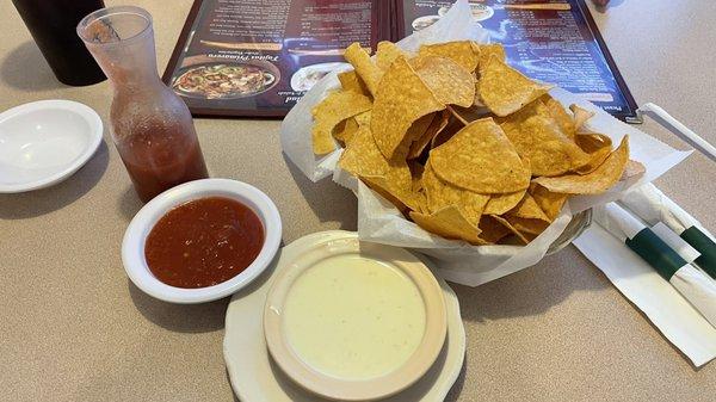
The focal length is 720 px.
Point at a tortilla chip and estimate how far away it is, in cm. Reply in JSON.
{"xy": [400, 109], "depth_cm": 51.1}
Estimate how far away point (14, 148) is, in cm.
63.3
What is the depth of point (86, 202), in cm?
60.4
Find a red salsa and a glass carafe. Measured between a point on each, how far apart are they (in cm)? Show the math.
Red salsa: at (204, 242), depth ~ 52.4 cm
Glass carafe: at (142, 101), depth ~ 54.0 cm
Difference across the image ~ 11.5 cm
Depth difference = 54.0 - 52.4 = 1.6 cm
Straight-line distance = sqrt(difference across the image**2 + depth difference**2) = sqrt(11.5**2 + 1.6**2) = 11.6 cm
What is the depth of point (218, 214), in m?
0.542
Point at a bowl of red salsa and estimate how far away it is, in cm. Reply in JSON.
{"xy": [202, 241], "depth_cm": 52.5}
